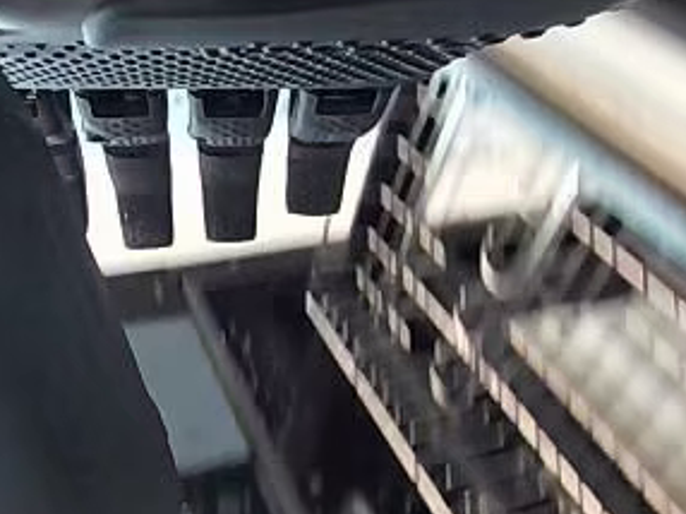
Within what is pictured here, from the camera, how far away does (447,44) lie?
8.0cm

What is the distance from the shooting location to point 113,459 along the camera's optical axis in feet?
0.244

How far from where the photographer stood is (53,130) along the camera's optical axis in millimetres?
128

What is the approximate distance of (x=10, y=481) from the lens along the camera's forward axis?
0.063m

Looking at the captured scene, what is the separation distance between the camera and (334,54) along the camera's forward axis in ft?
0.285

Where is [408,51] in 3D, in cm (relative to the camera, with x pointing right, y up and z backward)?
(0.8, 2.5, -8.9)

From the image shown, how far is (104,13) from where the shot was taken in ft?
0.177

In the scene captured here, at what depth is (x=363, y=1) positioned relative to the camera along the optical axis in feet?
0.199

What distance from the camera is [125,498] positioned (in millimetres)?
76

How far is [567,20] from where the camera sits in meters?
0.071
